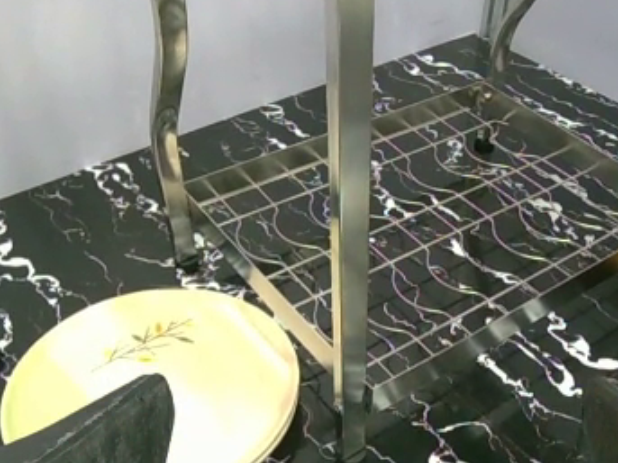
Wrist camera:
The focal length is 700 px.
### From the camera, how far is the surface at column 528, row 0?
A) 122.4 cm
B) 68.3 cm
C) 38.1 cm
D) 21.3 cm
B)

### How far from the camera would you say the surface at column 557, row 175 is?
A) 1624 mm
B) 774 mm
B)

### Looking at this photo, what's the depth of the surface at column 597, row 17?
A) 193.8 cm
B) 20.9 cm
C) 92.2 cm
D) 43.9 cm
C)

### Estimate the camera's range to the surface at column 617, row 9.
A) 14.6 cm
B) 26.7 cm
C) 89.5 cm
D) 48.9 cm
C)

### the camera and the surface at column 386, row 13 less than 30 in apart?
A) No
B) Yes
A)

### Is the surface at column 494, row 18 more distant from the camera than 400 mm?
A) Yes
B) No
A)

